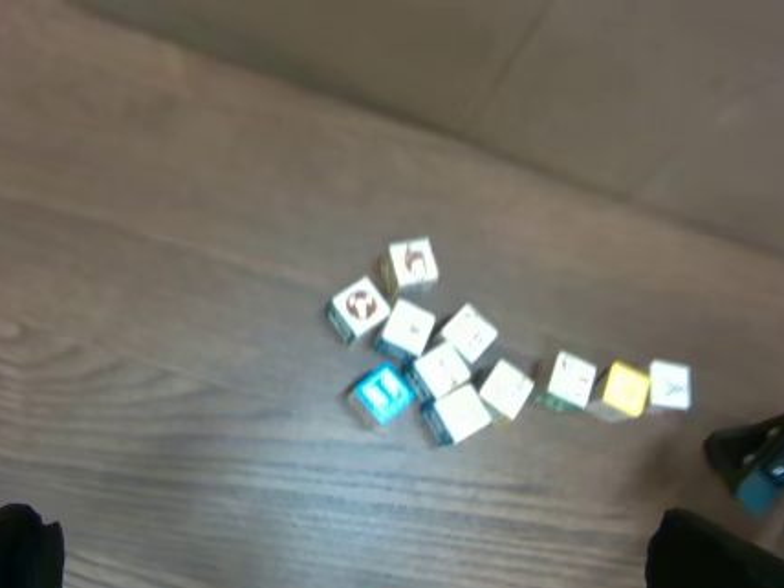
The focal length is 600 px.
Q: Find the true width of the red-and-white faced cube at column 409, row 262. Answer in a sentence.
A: The red-and-white faced cube at column 409, row 262 measures 3.9 cm across.
